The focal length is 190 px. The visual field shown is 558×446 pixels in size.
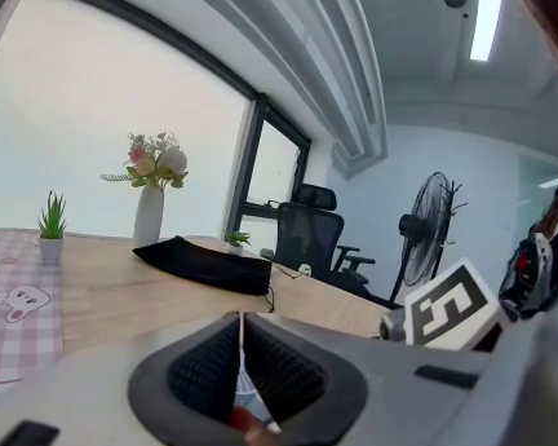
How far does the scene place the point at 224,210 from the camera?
1417mm

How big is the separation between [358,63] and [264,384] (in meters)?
1.776

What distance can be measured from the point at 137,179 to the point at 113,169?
1.900ft

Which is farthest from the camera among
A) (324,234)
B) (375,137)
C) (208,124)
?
(375,137)

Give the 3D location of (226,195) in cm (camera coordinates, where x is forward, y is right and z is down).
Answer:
(140.6, -38.8, -20.5)

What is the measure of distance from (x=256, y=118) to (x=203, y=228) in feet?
3.022

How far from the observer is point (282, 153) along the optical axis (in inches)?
73.22

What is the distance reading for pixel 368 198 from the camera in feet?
8.997

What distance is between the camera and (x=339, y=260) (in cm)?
203.1

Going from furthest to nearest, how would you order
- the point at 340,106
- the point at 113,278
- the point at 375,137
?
the point at 375,137
the point at 340,106
the point at 113,278

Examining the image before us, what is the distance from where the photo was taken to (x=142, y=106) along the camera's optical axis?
2.459ft

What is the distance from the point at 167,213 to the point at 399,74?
363.6 cm

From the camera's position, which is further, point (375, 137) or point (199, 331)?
point (375, 137)

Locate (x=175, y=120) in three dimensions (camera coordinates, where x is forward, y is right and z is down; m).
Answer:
(0.926, -0.577, -0.593)

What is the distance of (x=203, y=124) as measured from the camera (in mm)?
1089

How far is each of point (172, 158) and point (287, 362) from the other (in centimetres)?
47.7

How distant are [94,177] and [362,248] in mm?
2983

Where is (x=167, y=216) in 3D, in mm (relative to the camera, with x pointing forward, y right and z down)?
(1032, -661, -36)

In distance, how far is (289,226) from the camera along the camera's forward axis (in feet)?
4.877

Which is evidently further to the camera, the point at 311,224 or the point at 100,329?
the point at 311,224

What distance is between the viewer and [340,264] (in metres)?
2.030

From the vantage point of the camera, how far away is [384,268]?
2597mm

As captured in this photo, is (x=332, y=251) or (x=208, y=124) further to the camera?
(x=332, y=251)
